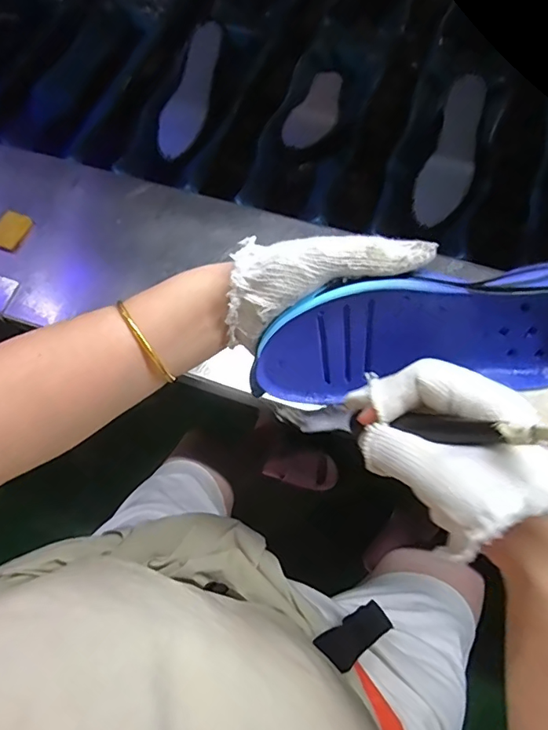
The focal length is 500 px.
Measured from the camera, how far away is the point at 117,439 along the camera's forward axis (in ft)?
3.81

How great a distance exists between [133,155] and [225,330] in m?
0.55

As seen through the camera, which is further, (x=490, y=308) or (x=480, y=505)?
(x=490, y=308)

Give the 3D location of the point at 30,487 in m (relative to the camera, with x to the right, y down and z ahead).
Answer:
(-0.543, 0.274, 1.105)

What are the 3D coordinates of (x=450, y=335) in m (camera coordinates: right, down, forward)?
(0.113, -0.019, 0.318)

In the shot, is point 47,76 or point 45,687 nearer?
point 45,687

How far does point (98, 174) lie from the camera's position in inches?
26.68

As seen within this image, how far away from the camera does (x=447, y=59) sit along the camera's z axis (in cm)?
77.3

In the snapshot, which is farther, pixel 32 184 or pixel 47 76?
pixel 47 76

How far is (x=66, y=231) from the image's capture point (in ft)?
2.09

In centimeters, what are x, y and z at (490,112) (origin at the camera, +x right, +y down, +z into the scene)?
(31.8, -37.1, 72.9)

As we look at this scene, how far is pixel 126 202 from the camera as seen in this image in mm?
652

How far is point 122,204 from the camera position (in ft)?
2.13

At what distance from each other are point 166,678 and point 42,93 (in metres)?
0.90

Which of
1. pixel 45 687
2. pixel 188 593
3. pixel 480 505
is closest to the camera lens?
pixel 45 687

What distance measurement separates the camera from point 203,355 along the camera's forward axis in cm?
32.5

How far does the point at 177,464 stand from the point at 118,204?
1.188 ft

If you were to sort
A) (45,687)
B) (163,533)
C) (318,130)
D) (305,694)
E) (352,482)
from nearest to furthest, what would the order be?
(45,687) < (305,694) < (163,533) < (318,130) < (352,482)

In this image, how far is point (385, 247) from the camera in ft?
0.95

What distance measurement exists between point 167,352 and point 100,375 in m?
0.04

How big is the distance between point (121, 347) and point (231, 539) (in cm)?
22.6

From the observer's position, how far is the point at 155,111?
761 millimetres

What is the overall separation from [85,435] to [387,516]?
0.95 meters
